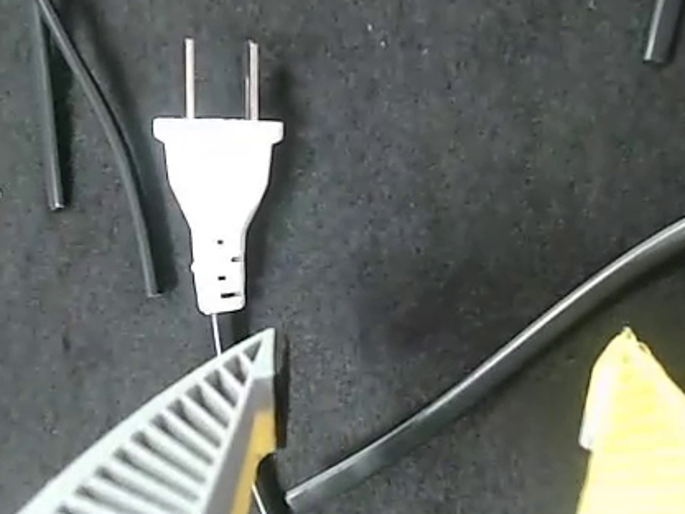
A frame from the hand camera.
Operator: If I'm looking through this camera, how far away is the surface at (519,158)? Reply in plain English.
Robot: The surface at (519,158) sits about 14.2 cm away.
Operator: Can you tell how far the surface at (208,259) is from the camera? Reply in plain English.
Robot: I'd estimate 14.7 cm.
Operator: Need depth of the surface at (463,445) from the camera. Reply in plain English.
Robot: 14.7 cm.
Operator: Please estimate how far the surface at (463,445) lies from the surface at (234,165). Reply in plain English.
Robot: Around 7.0 cm.
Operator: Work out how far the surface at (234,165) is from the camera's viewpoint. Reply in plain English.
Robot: 14.3 cm or so.
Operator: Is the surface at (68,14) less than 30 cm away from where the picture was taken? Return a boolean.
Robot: True
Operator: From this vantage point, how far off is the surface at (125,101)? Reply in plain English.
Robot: Estimated at 16.2 cm.
